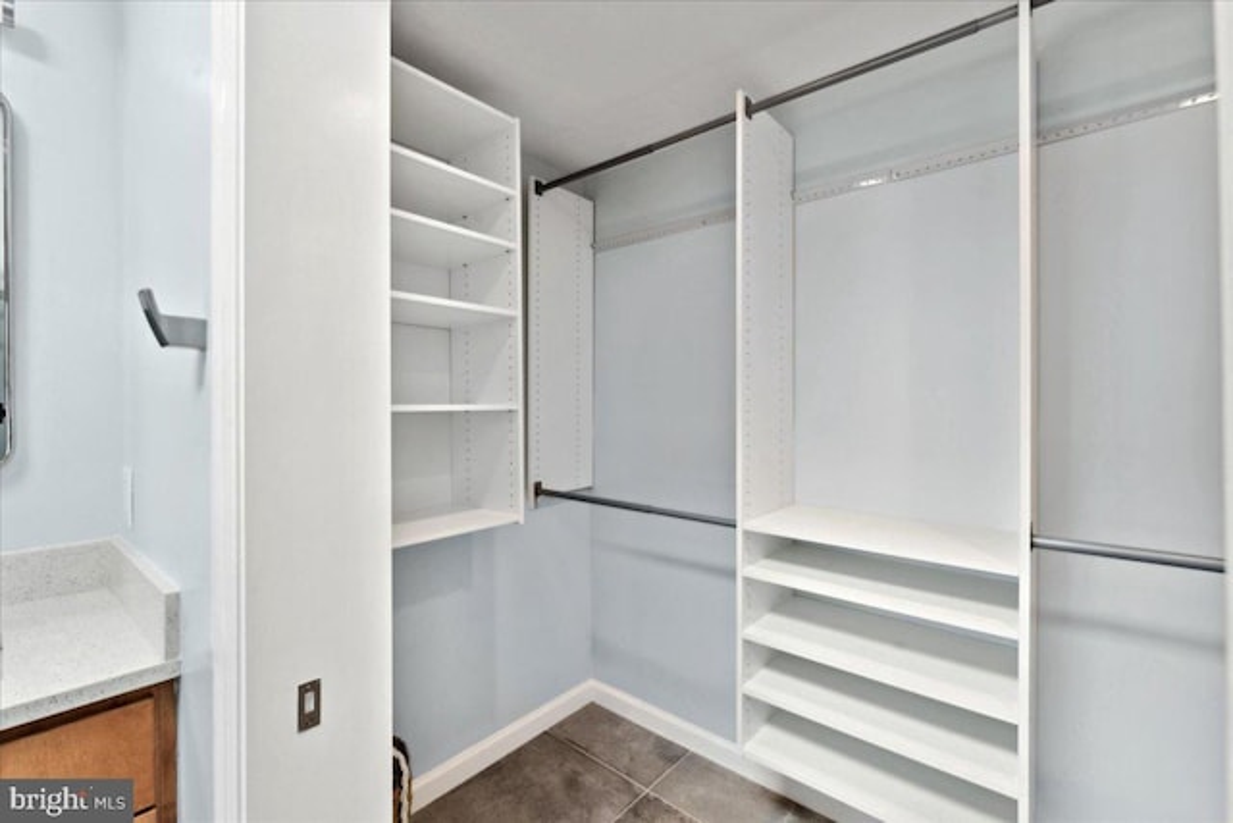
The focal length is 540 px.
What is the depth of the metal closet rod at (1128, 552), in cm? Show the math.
Opposite edges: (1031, 542), (1225, 567)
Actual size ≈ 38.6 cm
Size in pixels = √((1225 - 1031)² + (567 - 542)²) = 196 px
Depth = focal length × actual size / size in pixels = 540 × 38.6 / 196 = 106.3 cm
